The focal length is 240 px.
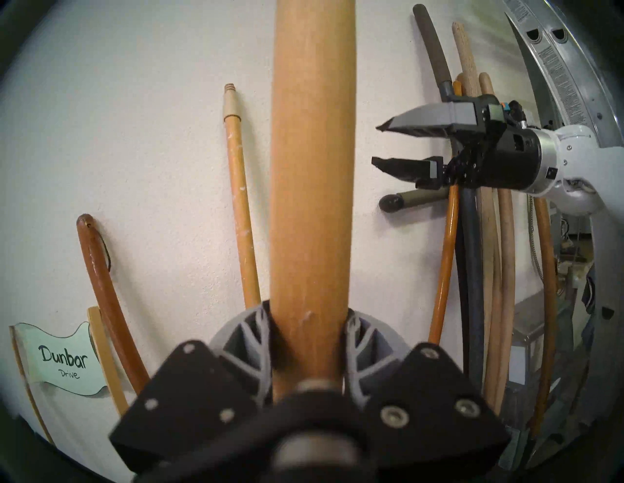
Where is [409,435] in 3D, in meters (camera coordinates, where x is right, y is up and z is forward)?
(0.023, -0.045, 0.048)

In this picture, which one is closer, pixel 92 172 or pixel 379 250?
pixel 92 172

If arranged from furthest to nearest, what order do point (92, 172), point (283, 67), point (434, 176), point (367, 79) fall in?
point (367, 79), point (92, 172), point (434, 176), point (283, 67)

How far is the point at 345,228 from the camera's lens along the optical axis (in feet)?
0.32

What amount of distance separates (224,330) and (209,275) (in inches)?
13.52

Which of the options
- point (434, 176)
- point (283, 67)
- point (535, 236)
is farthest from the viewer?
point (535, 236)

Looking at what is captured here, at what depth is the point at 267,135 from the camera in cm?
41.7

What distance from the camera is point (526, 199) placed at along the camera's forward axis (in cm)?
64.2

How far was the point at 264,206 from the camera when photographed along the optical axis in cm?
42.6

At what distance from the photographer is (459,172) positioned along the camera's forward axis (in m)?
0.26

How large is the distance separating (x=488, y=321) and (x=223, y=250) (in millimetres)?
549

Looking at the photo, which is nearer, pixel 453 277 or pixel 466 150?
pixel 466 150

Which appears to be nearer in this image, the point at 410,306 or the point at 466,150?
the point at 466,150

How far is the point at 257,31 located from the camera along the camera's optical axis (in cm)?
39.1

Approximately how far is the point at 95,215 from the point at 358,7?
67.9 centimetres

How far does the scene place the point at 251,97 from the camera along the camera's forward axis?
15.82 inches

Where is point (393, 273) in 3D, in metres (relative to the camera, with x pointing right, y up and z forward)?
(0.184, -0.073, 0.520)

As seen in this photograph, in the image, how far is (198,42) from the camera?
14.29 inches

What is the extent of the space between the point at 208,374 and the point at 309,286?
4.8 centimetres

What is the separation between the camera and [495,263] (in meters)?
0.46

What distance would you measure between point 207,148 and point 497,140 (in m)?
0.41

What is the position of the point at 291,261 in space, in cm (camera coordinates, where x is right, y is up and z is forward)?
(-0.8, -0.9, 9.6)

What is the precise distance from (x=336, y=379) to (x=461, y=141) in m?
0.23
